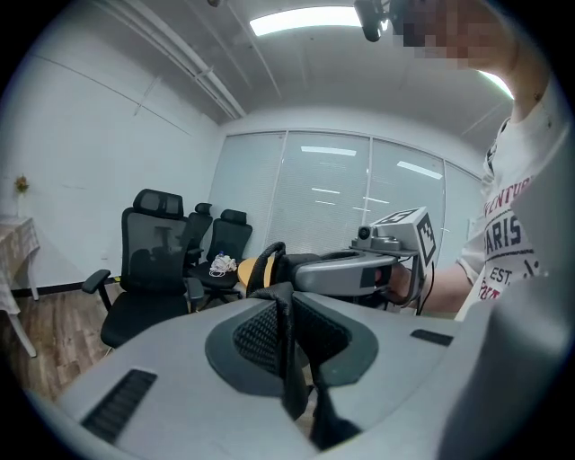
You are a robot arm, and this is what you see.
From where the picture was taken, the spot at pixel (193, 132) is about 1.6 meters away.
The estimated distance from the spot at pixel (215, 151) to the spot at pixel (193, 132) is 0.5 meters.
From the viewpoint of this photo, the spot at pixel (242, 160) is 1.8 meters away.
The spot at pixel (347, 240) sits 1.4 meters from the camera.
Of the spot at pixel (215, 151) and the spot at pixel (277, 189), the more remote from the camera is the spot at pixel (215, 151).
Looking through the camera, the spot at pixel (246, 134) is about 1.9 meters away.
